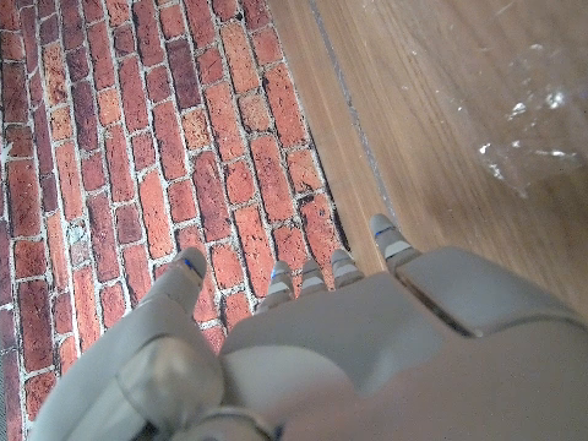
Where in the image do you see the wrap, and how far from the camera (in cm)? Don't guess: give None if it isn't shown.
570,116, 10.4 cm

Distance of the point at 223,282 from the lens?
55.5 cm

The can and the point at 282,54: which one is nearer to the camera? Don't guess: give None if it isn't shown.
None

